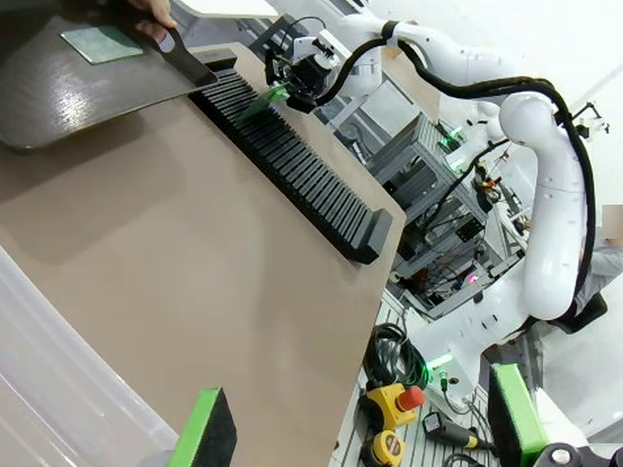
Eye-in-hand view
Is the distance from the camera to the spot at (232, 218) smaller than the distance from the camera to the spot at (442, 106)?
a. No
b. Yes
b. Yes
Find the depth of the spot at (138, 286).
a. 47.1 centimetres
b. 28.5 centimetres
a. 47.1 centimetres
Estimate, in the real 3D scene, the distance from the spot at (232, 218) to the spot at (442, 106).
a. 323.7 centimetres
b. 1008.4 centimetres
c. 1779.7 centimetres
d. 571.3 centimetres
a. 323.7 centimetres
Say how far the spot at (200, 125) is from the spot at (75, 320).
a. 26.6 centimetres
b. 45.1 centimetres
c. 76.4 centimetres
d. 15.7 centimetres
b. 45.1 centimetres
